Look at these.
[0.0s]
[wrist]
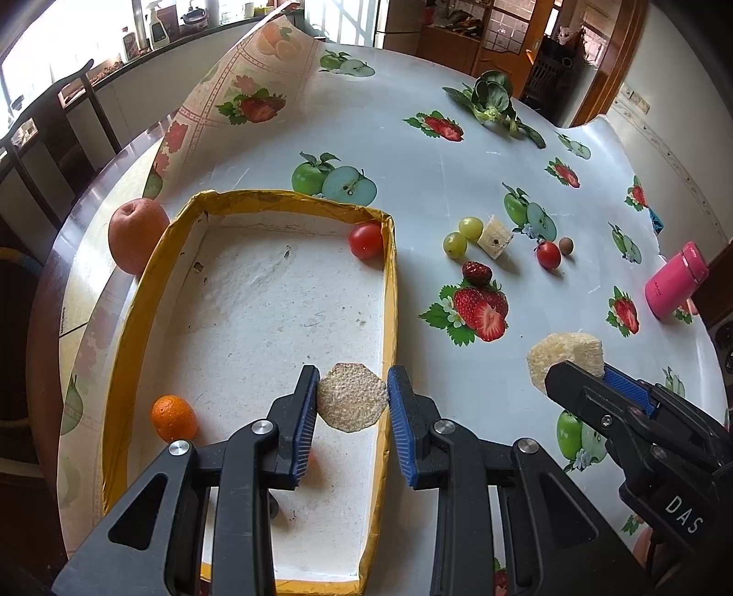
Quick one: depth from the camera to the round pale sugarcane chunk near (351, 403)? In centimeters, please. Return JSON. {"estimate_cm": 10.9}
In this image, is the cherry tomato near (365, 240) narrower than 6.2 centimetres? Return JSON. {"estimate": true}
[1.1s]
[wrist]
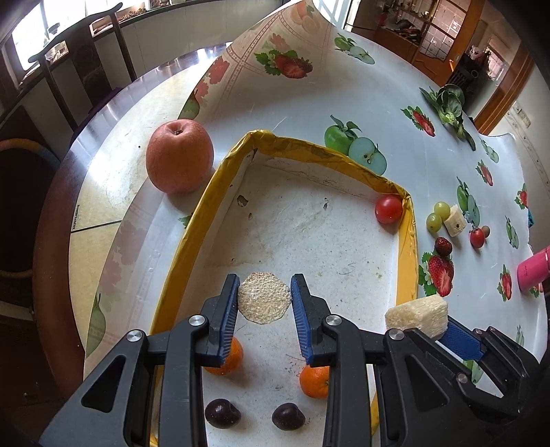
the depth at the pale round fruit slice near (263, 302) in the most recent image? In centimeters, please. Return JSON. {"estimate_cm": 10.9}
